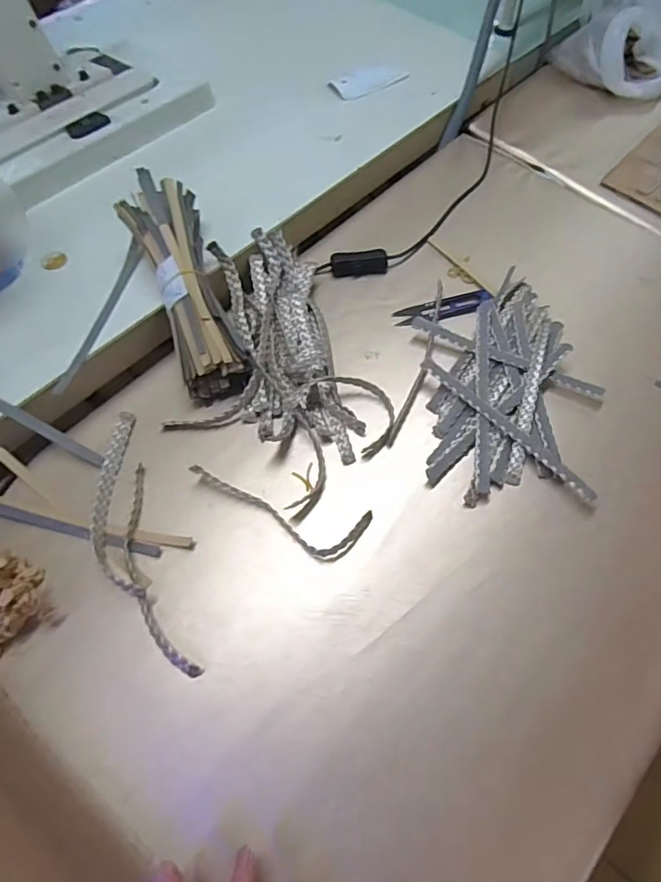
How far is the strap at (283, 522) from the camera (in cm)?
44.1
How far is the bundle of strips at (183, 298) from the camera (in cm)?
50.0
